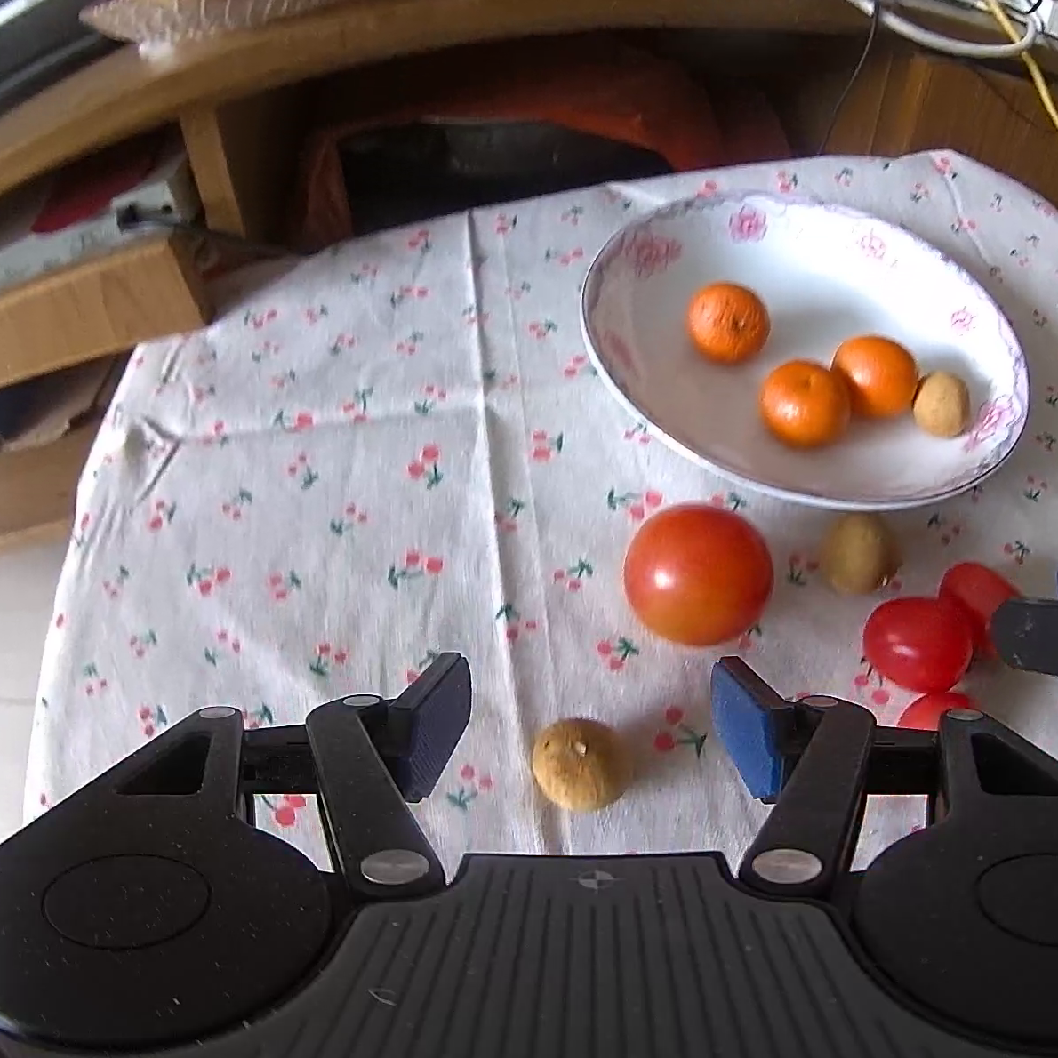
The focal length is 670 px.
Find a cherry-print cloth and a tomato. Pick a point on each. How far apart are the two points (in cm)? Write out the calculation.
Cherry-print cloth: at (386, 468), depth ≈ 24.2 cm
Tomato: at (697, 576), depth ≈ 17.9 cm
Offset across the image ≈ 11.2 cm
Depth offset = 24.2 − 17.9 = 6.3 cm
Distance = √(offset across the image² + depth offset²) = √(11.2² + 6.3²) = 12.9 cm
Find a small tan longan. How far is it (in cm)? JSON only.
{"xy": [579, 757], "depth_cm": 16.4}
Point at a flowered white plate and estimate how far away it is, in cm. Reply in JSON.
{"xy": [830, 271], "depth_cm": 29.4}
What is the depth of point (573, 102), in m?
0.34
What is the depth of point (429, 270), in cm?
31.3
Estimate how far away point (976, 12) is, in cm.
31.0
